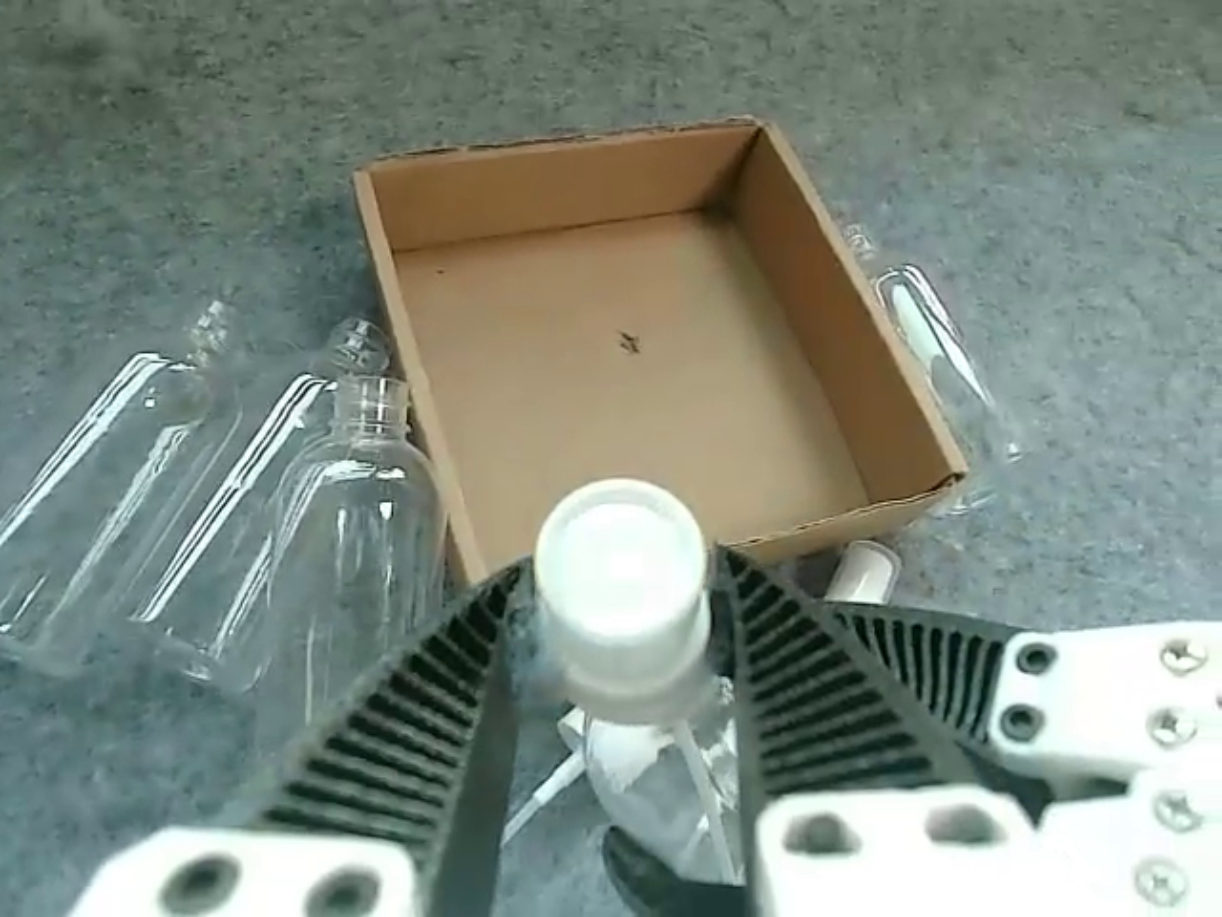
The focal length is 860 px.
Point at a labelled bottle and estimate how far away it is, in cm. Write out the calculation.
Pixel: (354, 581)
Edges: (271, 559), (442, 576)
Apparent size = √((442 - 271)² + (576 - 559)²) = 172 px
True size ≈ 4.7 cm
Depth = focal length · true size / apparent size = 860 · 4.7 / 172 = 23.5 cm
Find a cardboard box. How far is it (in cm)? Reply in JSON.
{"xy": [638, 304], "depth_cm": 29.4}
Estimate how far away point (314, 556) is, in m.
0.241
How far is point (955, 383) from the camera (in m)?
0.297
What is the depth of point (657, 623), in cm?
10.8
